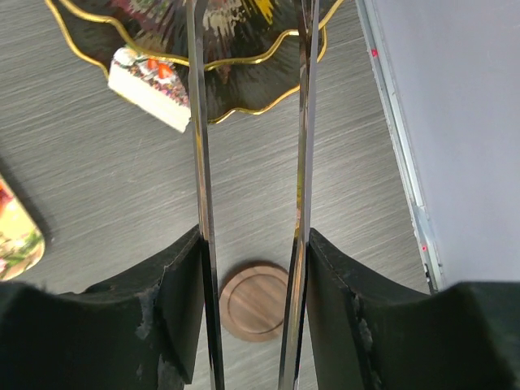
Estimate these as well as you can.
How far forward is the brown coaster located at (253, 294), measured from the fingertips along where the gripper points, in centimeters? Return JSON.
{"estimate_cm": 5}
